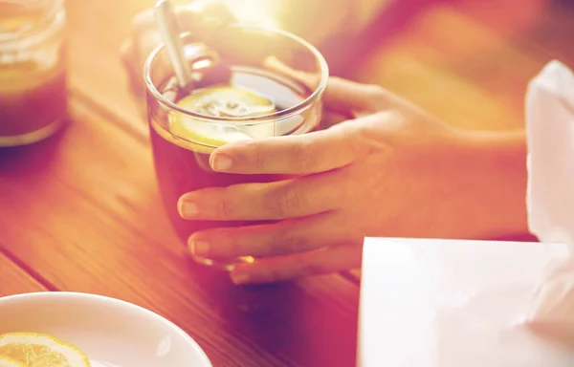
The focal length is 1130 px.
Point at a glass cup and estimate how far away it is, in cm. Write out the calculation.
Pixel: (228, 109)
Endpoints: (163, 199), (287, 32)
Span in pixels = √((287 - 163)² + (199 - 32)²) = 208 px
Real span ≈ 10.1 cm
Distance = focal length · real span / span in pixels = 1130 · 10.1 / 208 = 54.9 cm
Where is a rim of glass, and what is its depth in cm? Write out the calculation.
Pixel: (245, 119)
Endpoints: (147, 89), (327, 77)
Span in pixels = √((327 - 147)² + (89 - 77)²) = 180 px
Real span ≈ 8.3 cm
Distance = focal length · real span / span in pixels = 1130 · 8.3 / 180 = 52.1 cm
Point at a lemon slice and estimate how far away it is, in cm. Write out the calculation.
Pixel: (220, 108)
Endpoints: (169, 126), (275, 108)
Span in pixels = √((275 - 169)² + (126 - 108)²) = 108 px
Real span ≈ 5.2 cm
Distance = focal length · real span / span in pixels = 1130 · 5.2 / 108 = 54.4 cm
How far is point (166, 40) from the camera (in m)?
0.541
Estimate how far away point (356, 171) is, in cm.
55.5
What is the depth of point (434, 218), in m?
0.586
